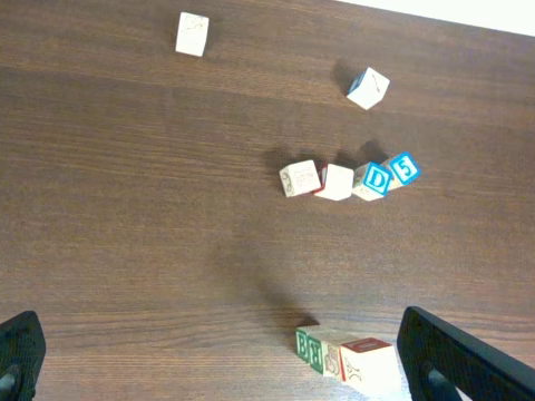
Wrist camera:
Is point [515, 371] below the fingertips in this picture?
Yes.
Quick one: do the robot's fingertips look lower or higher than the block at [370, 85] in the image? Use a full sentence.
In the image, the robot's fingertips appear lower than the block at [370, 85].
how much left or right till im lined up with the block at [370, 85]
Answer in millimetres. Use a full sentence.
To be in line with the block at [370, 85], the fingertips should slide 169 mm right.
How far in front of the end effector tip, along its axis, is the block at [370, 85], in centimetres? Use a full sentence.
The approach-axis offset between the TCP and the block at [370, 85] is 36.2 cm.
